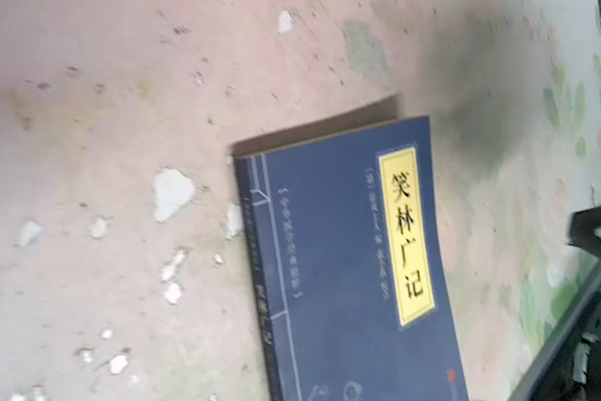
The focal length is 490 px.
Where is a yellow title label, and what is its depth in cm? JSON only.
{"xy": [398, 164], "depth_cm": 28.3}
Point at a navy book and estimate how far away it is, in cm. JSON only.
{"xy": [335, 198], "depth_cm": 25.2}
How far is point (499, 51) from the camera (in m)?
0.415
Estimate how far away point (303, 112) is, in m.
0.257
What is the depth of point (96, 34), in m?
0.184
